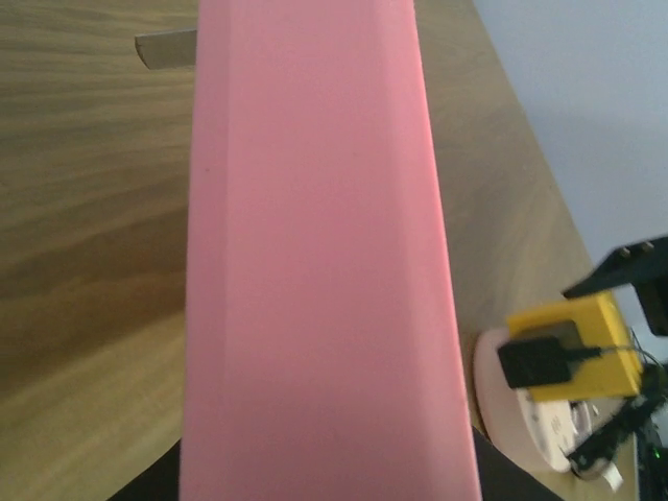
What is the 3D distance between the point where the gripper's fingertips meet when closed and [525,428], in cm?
21.8

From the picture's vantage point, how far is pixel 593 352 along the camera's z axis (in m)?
0.219

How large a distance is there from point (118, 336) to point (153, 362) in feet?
0.047

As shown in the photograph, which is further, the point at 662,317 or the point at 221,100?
the point at 662,317

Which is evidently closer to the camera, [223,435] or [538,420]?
[223,435]

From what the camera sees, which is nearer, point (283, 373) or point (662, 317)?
point (283, 373)

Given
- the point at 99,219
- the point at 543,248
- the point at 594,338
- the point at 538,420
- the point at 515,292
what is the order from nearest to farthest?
1. the point at 99,219
2. the point at 594,338
3. the point at 538,420
4. the point at 515,292
5. the point at 543,248

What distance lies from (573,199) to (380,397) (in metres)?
0.817

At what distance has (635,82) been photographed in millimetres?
634

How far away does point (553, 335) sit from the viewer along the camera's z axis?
216 millimetres

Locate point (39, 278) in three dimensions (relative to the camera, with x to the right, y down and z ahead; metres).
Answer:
(-0.086, 0.007, 0.119)

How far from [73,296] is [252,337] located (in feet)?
0.315

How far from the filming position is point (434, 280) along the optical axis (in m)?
0.061

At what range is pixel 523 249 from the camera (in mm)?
450

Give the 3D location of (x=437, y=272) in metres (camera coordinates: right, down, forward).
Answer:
(0.016, 0.003, 0.062)

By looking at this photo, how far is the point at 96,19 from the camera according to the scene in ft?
0.517

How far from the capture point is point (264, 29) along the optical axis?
70mm

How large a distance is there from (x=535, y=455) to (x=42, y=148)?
1.001ft

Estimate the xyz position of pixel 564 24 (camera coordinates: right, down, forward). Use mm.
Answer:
(374, -372, 654)

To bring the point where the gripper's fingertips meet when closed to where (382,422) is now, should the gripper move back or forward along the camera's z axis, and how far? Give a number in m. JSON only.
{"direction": "back", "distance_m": 0.042}

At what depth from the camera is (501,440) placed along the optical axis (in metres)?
0.268

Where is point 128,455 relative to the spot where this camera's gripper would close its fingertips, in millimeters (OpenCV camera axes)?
(-62, 26, 26)

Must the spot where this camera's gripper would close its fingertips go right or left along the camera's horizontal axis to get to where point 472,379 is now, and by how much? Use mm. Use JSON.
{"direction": "right", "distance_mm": 95}

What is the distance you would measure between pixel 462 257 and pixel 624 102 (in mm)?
541

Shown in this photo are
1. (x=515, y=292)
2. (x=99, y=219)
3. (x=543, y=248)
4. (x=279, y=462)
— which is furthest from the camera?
(x=543, y=248)

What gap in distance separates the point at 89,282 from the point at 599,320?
0.868 feet

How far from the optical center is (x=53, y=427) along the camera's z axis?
4.35 inches
